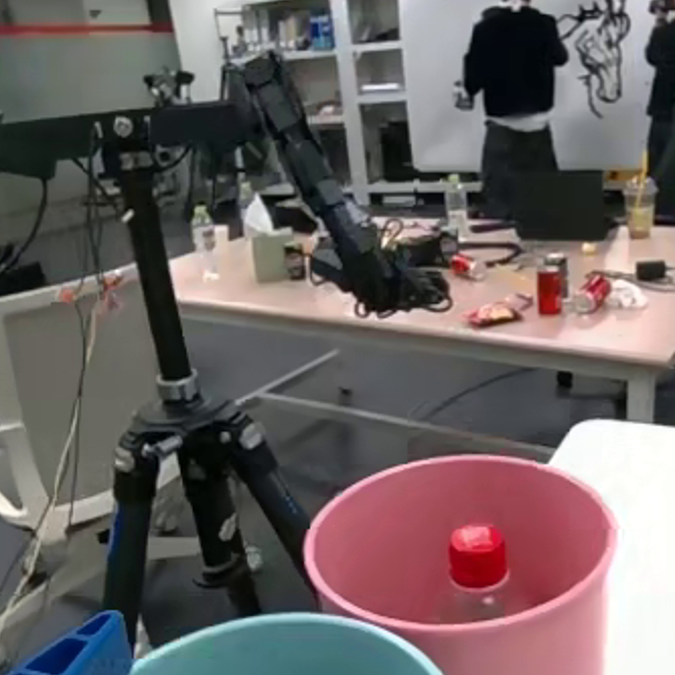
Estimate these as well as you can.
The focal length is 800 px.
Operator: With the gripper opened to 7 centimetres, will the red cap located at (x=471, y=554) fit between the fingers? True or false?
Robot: true
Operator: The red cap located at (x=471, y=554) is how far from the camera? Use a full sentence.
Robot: From the viewpoint of this photo, the red cap located at (x=471, y=554) is 42.3 centimetres away.
